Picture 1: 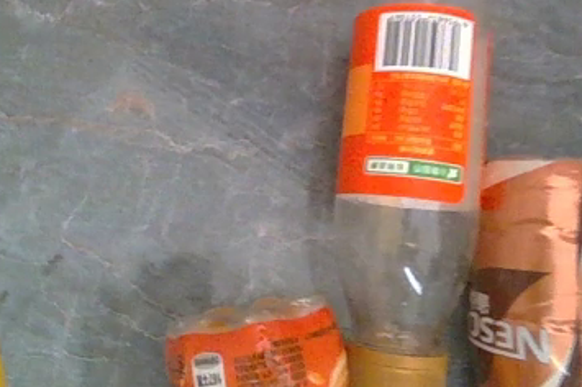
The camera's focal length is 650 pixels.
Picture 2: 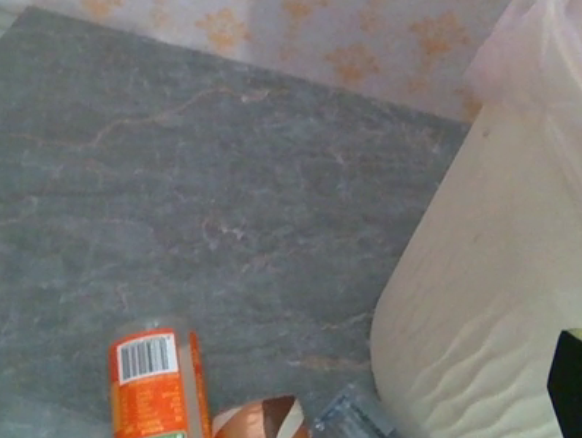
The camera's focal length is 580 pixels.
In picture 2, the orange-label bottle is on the left.
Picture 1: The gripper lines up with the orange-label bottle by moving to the right.
